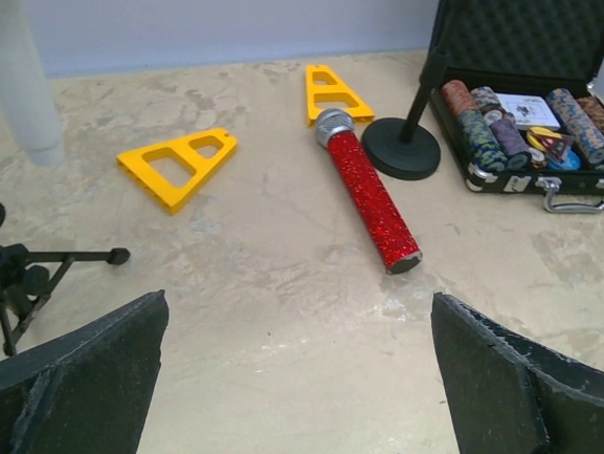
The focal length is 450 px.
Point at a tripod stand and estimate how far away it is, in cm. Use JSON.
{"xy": [15, 283], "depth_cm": 31.7}
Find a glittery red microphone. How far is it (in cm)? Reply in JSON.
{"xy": [336, 136], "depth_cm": 54.6}
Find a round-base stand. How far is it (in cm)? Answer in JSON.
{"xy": [406, 160], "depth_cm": 57.8}
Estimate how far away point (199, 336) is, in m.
0.399
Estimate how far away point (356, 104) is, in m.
0.639
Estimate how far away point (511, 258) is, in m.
0.526
